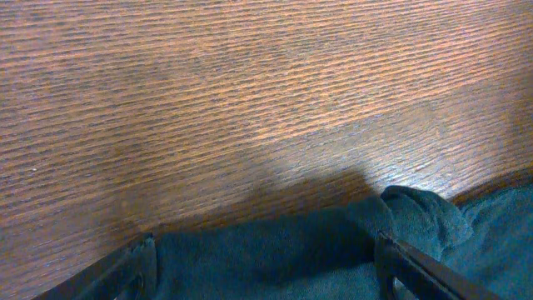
[request] Looking at the image, is the garment at (296, 257) situated on the gripper's left or right?
[reply] Right
[request] Distance of the garment at (296, 257) from the lens?
[reply] 10.2 cm
